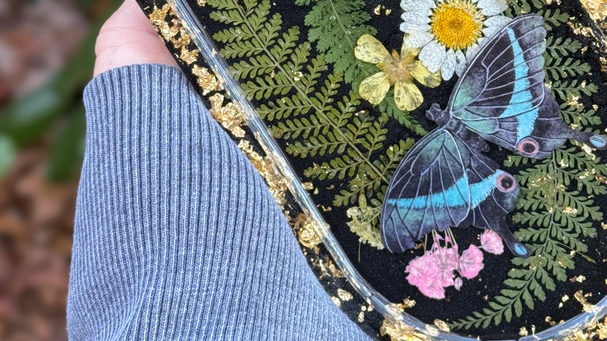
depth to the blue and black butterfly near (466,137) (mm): 346
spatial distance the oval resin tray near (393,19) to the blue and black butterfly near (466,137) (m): 0.04
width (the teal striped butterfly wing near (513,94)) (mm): 39
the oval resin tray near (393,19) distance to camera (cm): 34
